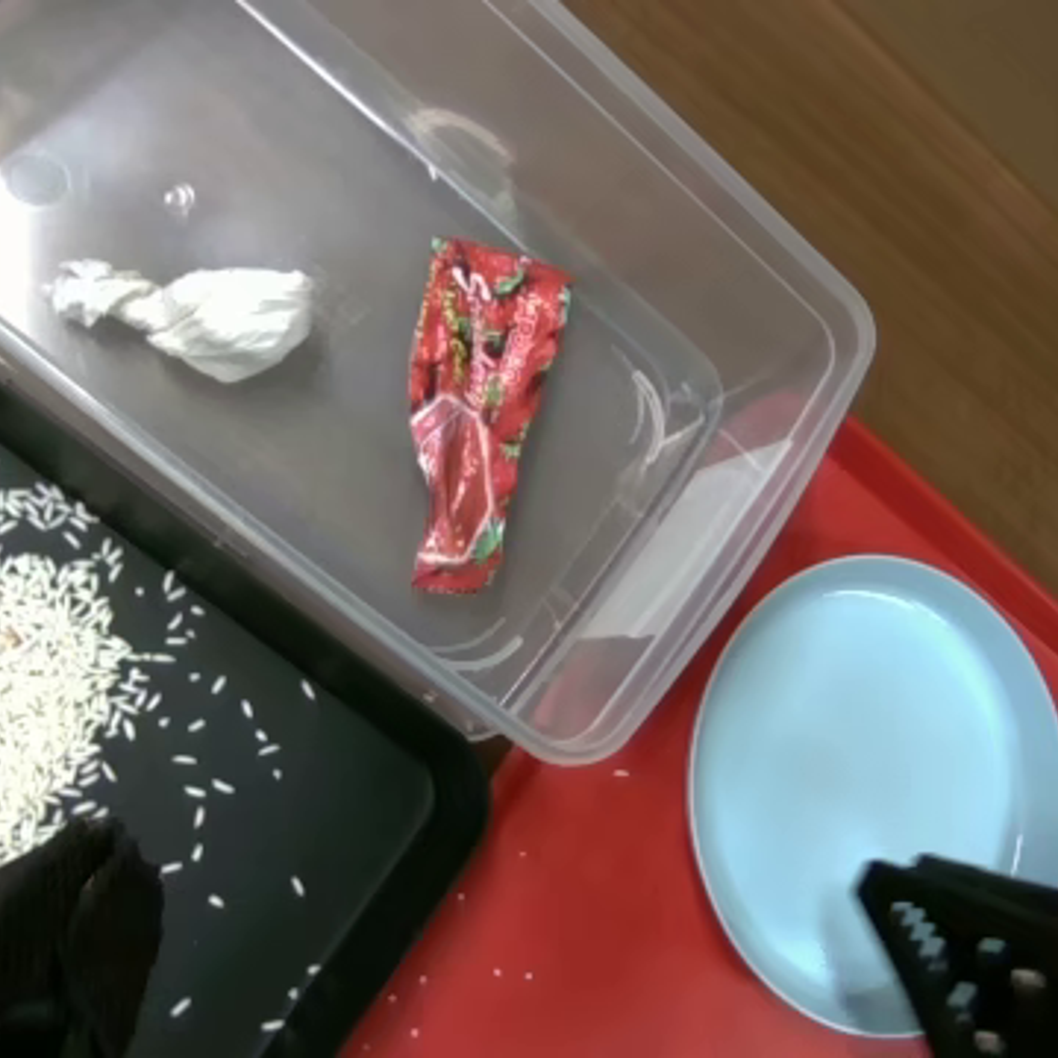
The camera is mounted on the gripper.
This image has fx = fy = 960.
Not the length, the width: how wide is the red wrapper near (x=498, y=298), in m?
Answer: 0.044 meters.
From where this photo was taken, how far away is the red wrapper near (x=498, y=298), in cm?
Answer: 36.3 centimeters.
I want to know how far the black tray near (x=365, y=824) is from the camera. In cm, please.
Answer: 31.8 centimeters.
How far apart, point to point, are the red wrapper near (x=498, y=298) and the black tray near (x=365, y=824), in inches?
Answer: 7.7 inches.
